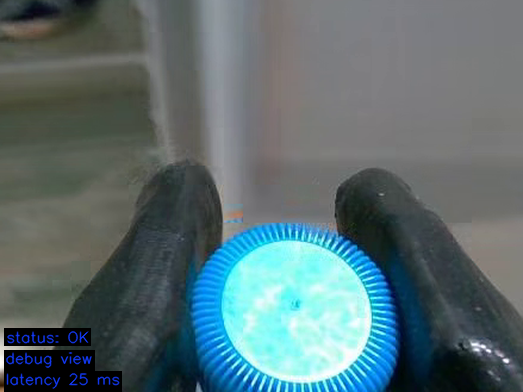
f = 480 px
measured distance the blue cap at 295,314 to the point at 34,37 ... 49.0 cm
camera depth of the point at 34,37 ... 46.3 cm
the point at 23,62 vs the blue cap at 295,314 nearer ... the blue cap at 295,314
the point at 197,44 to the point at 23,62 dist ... 23.4 cm
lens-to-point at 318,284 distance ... 7.3 cm
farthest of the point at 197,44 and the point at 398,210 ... the point at 197,44
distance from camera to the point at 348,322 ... 7.0 cm
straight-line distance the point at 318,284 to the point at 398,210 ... 1.9 cm
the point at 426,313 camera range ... 6.4 cm
